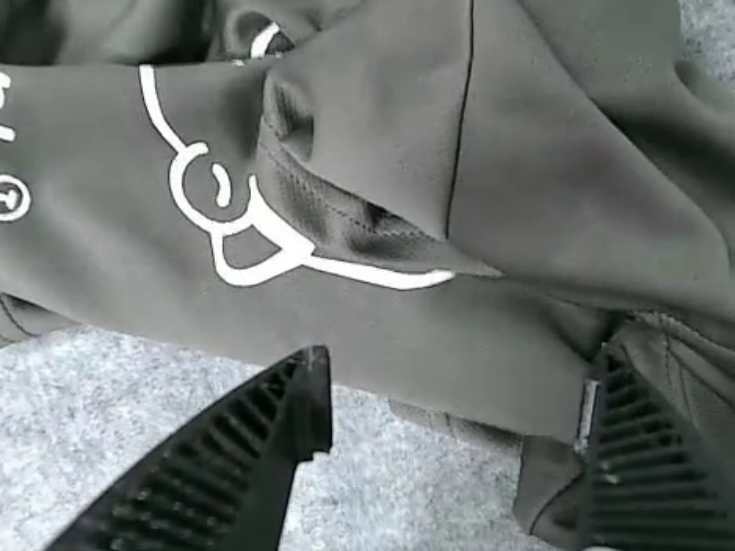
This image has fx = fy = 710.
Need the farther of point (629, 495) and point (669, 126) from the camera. Point (669, 126) is further away.
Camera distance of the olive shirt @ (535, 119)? That's 6.4in.
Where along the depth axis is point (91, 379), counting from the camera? It's about 9.3in away.
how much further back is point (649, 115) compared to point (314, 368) Around 1.8in deeper.
